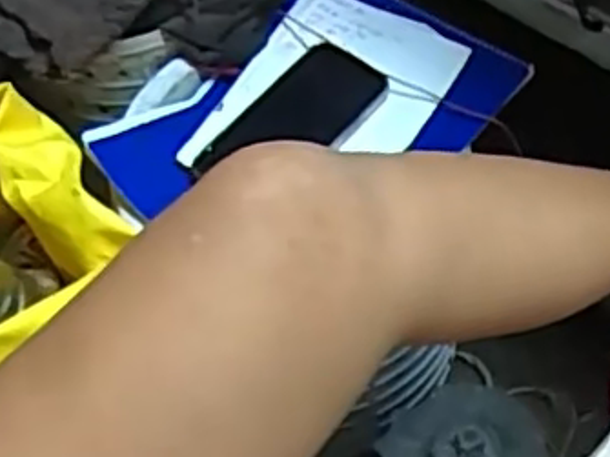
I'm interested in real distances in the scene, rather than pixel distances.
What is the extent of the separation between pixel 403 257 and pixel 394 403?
48.9 cm

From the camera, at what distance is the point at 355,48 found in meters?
0.845

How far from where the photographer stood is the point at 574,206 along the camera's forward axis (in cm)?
57.7

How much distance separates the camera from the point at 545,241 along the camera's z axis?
1.783 ft

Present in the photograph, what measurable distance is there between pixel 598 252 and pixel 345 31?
0.363m

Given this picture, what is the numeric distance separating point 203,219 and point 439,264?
0.395 feet

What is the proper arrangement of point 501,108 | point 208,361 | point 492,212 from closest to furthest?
1. point 208,361
2. point 492,212
3. point 501,108

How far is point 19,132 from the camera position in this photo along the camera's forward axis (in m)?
0.791

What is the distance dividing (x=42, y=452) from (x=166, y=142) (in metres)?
0.430

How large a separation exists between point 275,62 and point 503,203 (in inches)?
14.41

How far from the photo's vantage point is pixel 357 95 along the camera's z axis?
831 mm

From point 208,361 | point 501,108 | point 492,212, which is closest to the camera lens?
point 208,361

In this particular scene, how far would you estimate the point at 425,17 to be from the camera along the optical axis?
0.865 m

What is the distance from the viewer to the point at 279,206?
1.446 ft

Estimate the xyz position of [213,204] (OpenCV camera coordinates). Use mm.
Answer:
(-39, -11, 447)

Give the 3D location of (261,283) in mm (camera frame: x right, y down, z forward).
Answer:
(-18, 22, 433)

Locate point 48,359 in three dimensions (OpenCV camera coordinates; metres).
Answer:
(-0.107, 0.054, 0.451)

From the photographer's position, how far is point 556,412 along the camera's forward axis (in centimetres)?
104.9

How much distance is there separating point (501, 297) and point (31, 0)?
50.1 centimetres

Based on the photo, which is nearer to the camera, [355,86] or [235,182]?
[235,182]

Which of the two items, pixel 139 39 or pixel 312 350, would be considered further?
pixel 139 39

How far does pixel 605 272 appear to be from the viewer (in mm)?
596

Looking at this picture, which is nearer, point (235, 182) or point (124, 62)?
point (235, 182)
